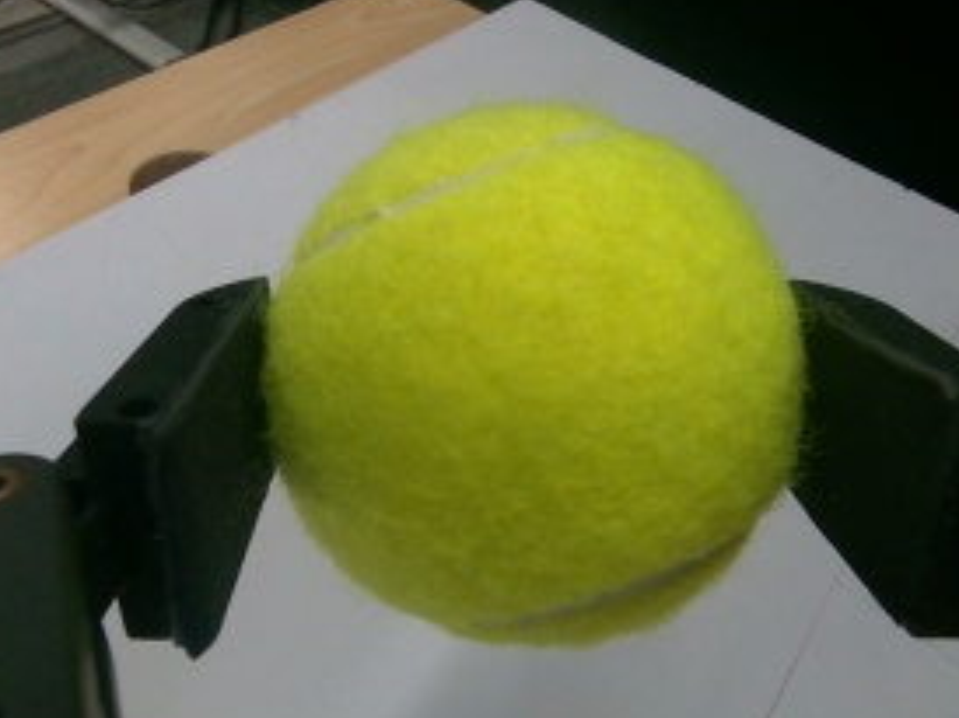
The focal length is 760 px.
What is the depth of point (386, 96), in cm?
38.6
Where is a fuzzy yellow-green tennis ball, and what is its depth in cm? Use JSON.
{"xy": [533, 366], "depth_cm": 8.1}
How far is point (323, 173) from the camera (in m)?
0.34
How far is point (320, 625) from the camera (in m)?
0.21
